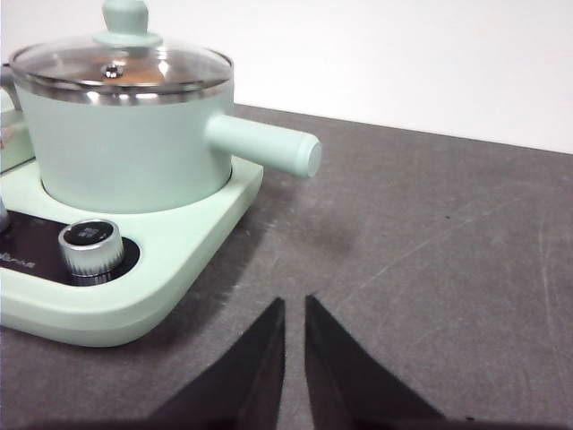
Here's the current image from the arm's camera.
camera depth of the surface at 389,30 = 643mm
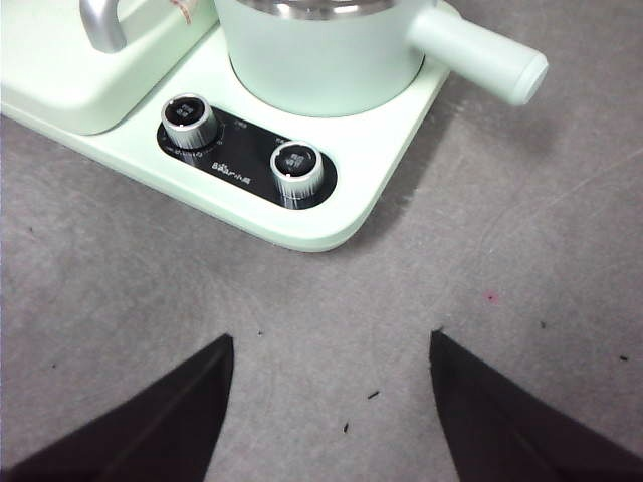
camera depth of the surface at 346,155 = 313mm
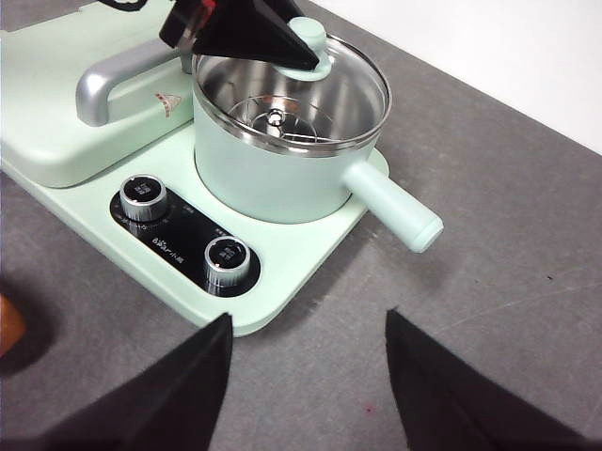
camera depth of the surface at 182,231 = 334mm
